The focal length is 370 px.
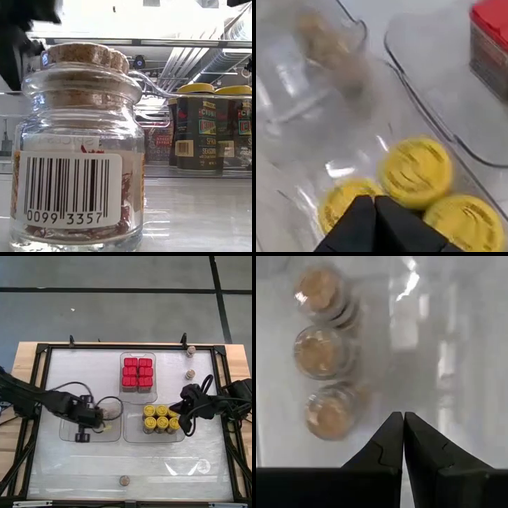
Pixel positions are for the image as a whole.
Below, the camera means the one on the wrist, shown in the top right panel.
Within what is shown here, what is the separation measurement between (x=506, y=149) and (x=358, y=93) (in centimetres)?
17.1

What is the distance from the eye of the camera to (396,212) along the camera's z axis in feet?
0.299

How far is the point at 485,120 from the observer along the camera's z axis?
0.396 metres

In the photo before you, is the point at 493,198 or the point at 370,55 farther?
the point at 370,55

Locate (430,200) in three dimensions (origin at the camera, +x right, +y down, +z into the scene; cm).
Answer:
(3.2, 5.0, 25.3)

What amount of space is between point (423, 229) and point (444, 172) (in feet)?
0.593

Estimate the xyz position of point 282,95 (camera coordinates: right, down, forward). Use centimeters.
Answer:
(-12.6, -3.9, 46.1)

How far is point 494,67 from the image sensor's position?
37.4 cm

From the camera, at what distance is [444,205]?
0.247 metres

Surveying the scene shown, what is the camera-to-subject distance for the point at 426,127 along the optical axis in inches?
15.85

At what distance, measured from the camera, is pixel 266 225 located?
37.8 centimetres

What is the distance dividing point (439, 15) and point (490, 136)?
0.175 m

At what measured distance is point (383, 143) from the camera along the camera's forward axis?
1.319ft

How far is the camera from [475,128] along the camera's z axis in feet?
1.290

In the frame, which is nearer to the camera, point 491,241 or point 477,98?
point 491,241

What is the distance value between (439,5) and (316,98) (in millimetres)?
193

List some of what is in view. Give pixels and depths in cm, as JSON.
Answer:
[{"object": "yellow lids", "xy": [415, 169], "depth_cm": 26.3}]

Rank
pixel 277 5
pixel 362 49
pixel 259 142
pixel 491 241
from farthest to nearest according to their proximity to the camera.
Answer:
pixel 277 5, pixel 362 49, pixel 259 142, pixel 491 241
